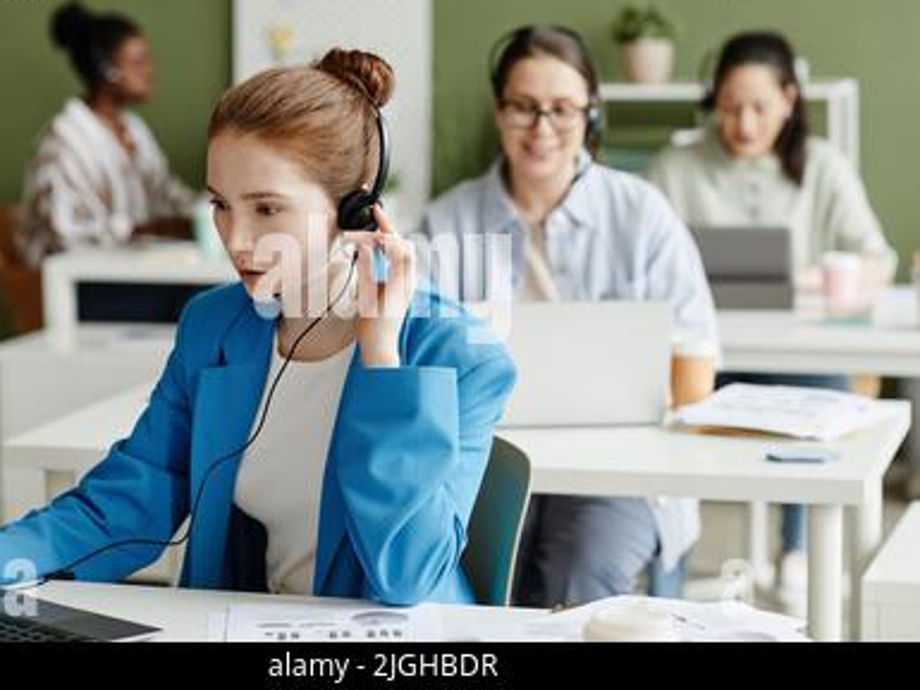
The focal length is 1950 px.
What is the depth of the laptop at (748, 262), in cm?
366.6
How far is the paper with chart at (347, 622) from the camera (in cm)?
159.2
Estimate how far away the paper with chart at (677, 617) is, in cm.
155.7
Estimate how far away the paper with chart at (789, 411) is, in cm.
257.2
